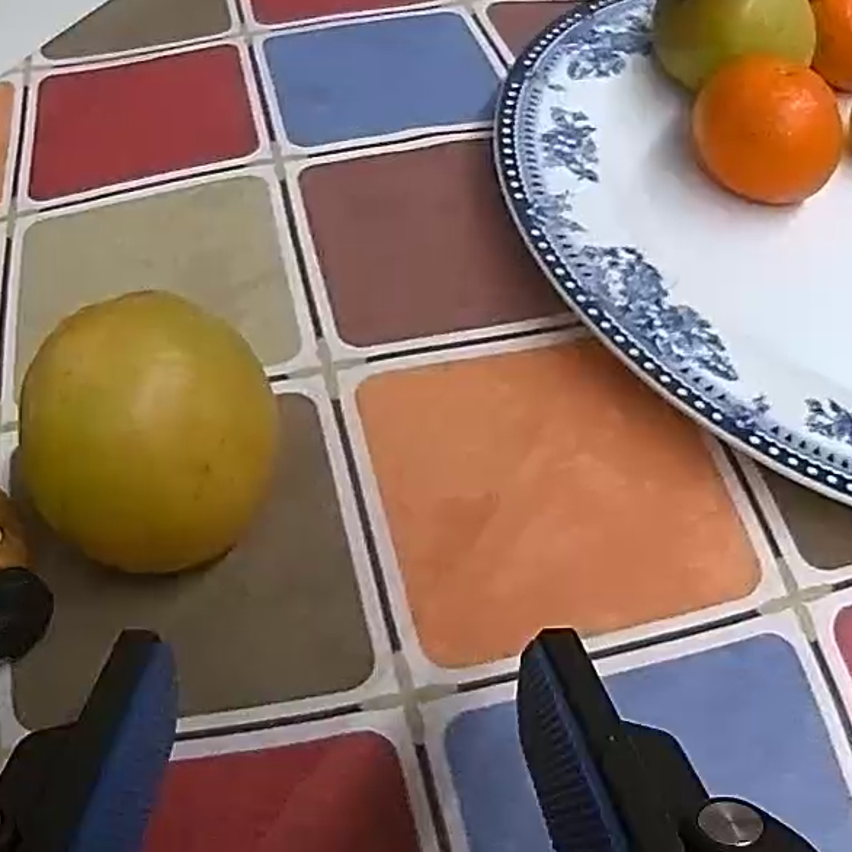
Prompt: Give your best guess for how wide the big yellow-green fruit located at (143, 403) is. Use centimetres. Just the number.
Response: 4.4

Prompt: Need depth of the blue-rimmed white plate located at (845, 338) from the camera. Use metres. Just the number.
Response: 0.183

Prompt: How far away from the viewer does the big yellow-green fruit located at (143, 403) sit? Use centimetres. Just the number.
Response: 14.0

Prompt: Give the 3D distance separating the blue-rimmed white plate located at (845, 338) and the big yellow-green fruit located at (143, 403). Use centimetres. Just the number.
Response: 15.4

